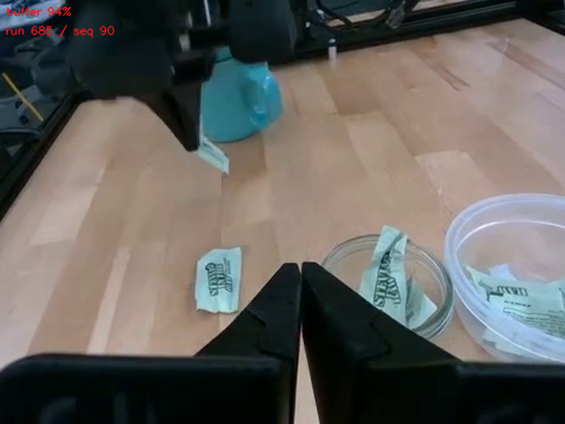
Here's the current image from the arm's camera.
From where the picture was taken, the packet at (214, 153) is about 0.339 meters away.
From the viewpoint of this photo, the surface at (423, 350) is 0.062 meters away.
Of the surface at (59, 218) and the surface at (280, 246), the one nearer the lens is the surface at (280, 246).
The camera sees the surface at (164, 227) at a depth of 0.340 meters.
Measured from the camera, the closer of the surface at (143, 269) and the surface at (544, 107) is the surface at (143, 269).
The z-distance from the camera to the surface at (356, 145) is 0.404 meters.
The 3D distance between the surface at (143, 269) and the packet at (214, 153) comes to 0.118 meters.
